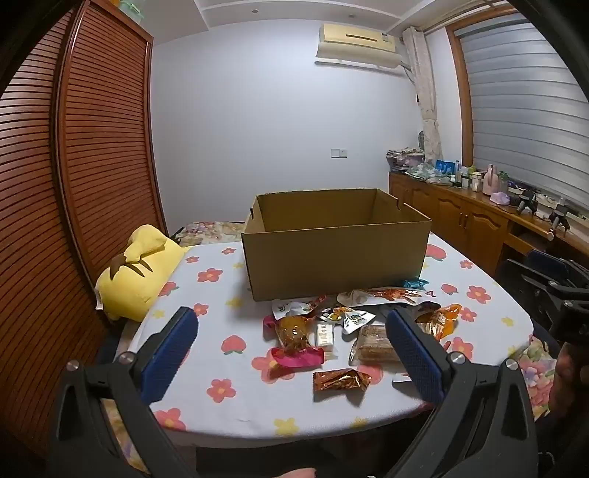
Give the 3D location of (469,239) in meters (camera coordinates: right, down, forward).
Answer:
(1.225, -0.031, 1.220)

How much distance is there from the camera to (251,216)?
0.405 m

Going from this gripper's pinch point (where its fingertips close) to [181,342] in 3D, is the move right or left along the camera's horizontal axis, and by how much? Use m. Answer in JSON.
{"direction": "left", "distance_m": 0.049}

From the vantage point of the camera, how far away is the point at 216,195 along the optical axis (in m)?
2.142

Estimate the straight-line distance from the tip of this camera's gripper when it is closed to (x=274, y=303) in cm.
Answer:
23.3

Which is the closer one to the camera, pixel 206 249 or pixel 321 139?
pixel 206 249

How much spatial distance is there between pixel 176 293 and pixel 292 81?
2180mm

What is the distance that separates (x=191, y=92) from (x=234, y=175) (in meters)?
1.009

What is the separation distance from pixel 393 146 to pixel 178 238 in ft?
7.382

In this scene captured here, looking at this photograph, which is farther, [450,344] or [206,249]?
[206,249]

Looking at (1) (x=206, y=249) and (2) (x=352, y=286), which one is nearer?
(2) (x=352, y=286)

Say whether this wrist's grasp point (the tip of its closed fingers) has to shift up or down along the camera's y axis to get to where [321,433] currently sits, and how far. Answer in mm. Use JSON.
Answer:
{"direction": "down", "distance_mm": 155}

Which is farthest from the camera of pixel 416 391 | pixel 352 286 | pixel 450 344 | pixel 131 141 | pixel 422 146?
pixel 422 146

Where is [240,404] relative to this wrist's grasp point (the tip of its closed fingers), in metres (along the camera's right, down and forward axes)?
(-0.057, 0.141, 0.067)

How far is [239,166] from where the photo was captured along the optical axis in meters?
2.064

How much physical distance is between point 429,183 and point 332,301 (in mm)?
1754

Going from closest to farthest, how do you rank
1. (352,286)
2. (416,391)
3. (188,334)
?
(188,334) < (416,391) < (352,286)

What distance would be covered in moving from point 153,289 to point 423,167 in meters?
2.238

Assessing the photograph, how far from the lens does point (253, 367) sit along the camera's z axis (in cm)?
24.7

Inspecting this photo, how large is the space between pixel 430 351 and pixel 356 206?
0.503 meters

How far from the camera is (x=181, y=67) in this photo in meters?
1.534

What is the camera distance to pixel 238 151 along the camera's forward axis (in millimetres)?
1997

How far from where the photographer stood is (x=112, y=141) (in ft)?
2.258

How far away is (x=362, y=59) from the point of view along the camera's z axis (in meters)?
1.619

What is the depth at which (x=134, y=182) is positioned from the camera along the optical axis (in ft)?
3.023

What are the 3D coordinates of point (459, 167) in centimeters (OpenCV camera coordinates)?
(149.0, -68.6, 153.5)

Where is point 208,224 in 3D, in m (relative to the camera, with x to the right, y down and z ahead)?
(-0.577, -0.133, 1.464)
